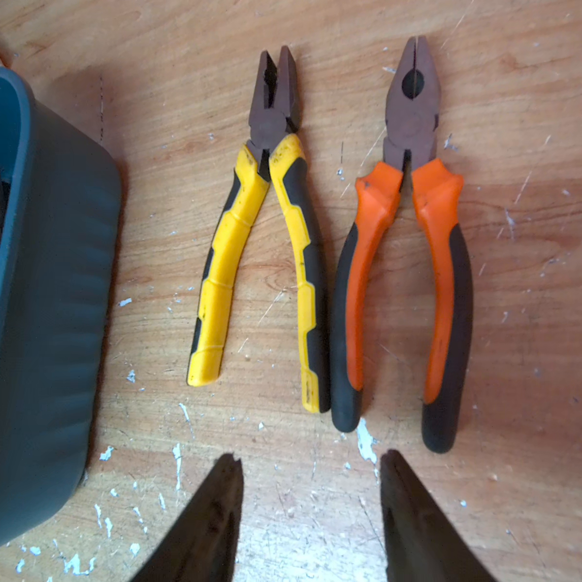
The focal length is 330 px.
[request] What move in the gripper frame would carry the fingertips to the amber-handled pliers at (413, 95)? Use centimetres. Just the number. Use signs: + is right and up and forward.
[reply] (+4.6, +9.3, +10.6)
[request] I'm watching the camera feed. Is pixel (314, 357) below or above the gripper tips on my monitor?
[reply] above
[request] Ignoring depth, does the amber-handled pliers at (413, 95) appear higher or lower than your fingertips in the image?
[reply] higher
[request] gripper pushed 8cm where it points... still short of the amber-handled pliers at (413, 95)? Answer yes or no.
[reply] yes
